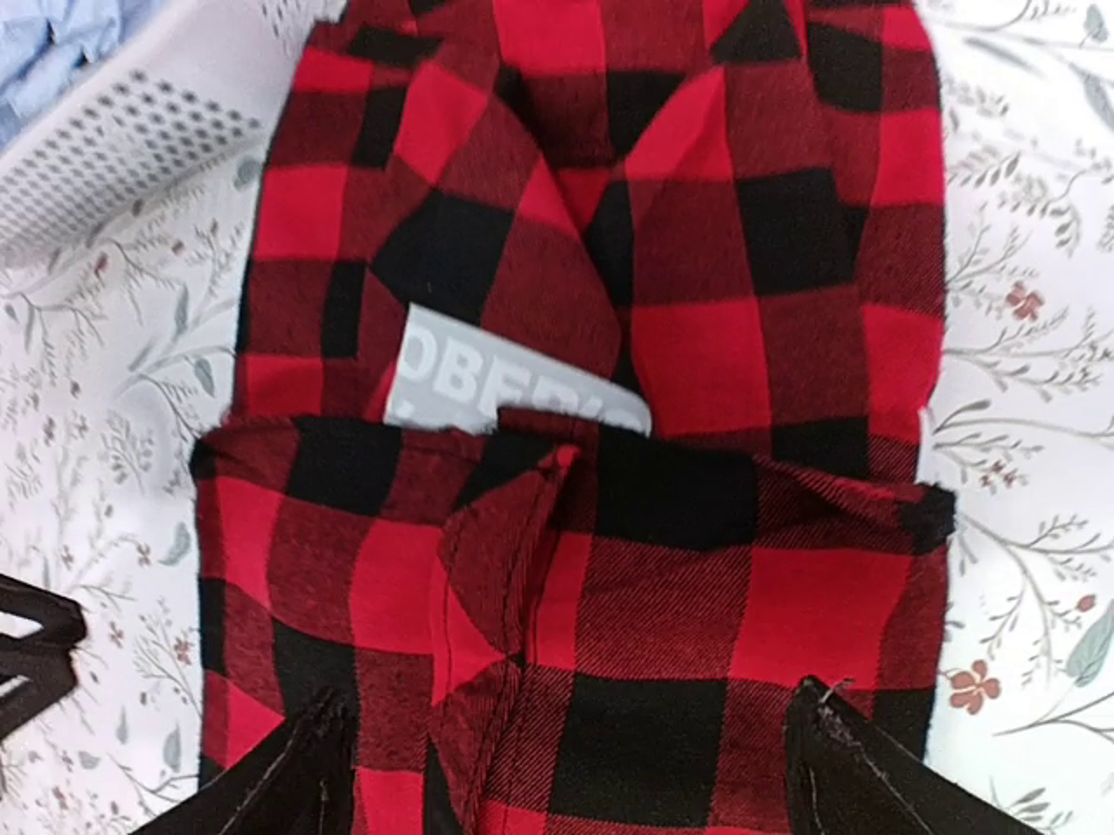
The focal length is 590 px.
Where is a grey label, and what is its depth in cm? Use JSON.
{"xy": [458, 373], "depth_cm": 16.0}
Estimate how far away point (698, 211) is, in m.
0.165
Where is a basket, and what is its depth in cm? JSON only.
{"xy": [195, 91], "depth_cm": 17.4}
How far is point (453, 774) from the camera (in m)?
0.134
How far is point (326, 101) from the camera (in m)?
0.204
